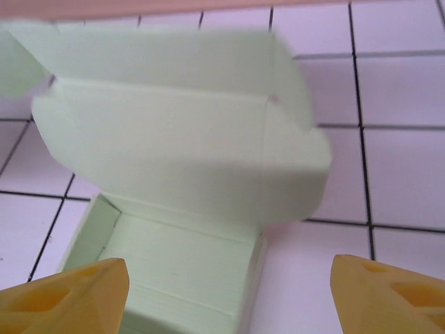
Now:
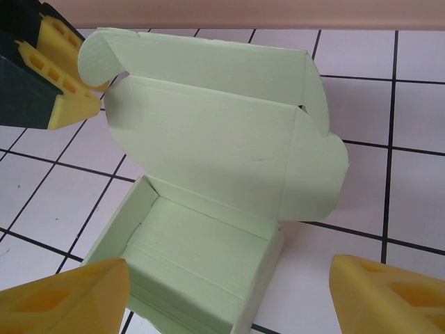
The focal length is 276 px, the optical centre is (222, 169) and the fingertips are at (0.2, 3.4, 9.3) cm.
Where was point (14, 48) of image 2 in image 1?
out of view
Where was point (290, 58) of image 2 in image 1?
[255, 42]
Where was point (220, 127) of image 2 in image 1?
[180, 130]
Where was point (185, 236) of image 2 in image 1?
[159, 254]
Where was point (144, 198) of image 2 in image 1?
[104, 218]
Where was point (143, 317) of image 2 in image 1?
out of view
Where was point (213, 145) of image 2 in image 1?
[175, 151]
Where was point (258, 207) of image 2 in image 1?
[236, 212]
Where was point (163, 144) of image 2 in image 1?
[115, 157]
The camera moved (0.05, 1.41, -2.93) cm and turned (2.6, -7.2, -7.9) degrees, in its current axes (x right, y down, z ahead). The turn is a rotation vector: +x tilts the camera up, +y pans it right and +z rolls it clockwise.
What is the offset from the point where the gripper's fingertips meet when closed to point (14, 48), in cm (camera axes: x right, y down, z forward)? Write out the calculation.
Same point in image 1: out of view, so can't triangulate
Depth ≈ 17.0 cm
Right of the camera ≈ -13.0 cm
Down from the camera ≈ -7.6 cm
Offset = (right, down, depth) - fingertips = (-13.0, -7.6, 17.0) - (0.2, 3.4, 9.3) = (-13.2, -11.0, 7.7) cm
If I closed now, would that point be between the fingertips? no
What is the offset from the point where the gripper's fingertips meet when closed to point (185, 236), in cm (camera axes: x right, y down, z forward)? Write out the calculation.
Same point in image 1: (159, 254)
Lens distortion: small
Without the rotation = (159, 254) rotated by (-2.6, 7.2, 7.9) degrees = (182, 259)
Disparity in y = 259 - 236 = 23 px
Pixels from centre = 259 - 169 = 90 px
Depth = (focal length · move down - pixels from centre · move ahead) / disparity = (276 · 1.41 - 90 · (-2.93)) / 23 = (389.16 - (-263.7)) / 23 = 652.86 / 23 = 28.4 cm
Right of the camera = (x - centre x) · depth / focal length = (185 - 222) · 28.4 / 276 = -3.8 cm
Down from the camera = (y - centre y) · depth / focal length = (236 - 169) · 28.4 / 276 = 6.9 cm
Offset = (right, down, depth) - fingertips = (-3.8, 6.9, 28.4) - (0.2, 3.4, 9.3) = (-4.0, 3.5, 19.1) cm
If I closed now, would that point be between the fingertips? no
